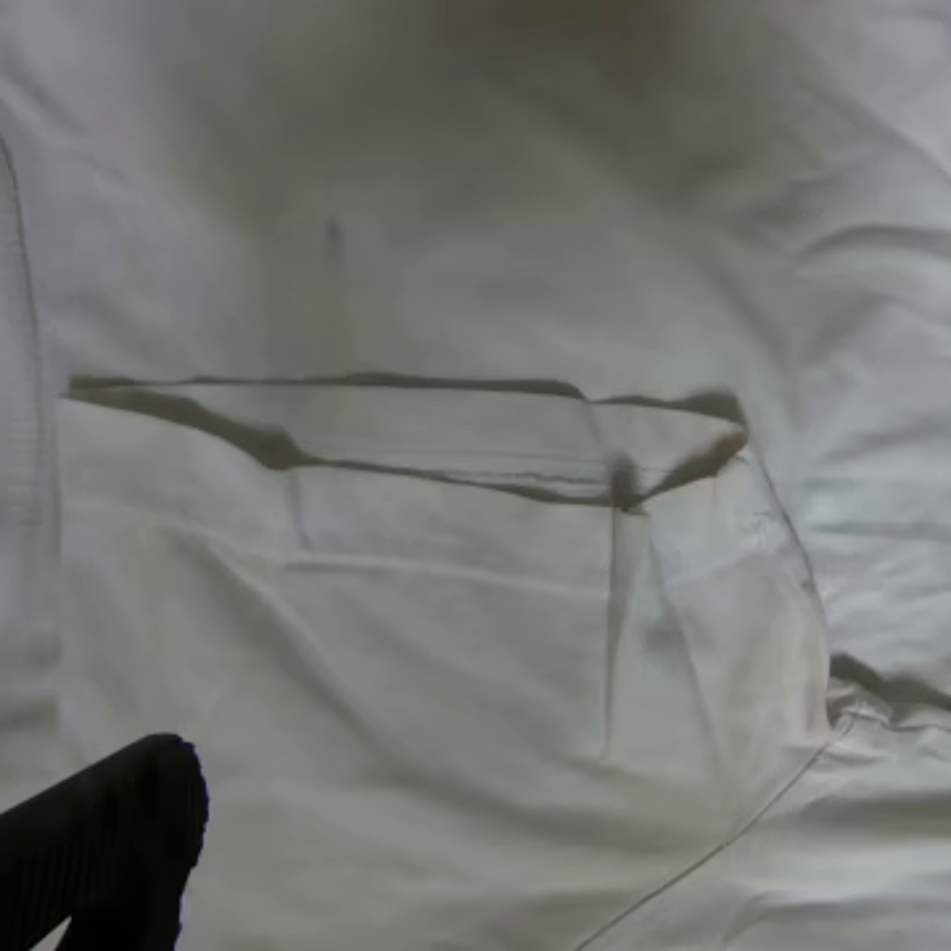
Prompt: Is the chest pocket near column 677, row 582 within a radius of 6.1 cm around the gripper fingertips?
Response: No

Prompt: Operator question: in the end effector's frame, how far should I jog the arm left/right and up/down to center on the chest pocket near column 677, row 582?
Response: 2.0 cm right / 5.0 cm down

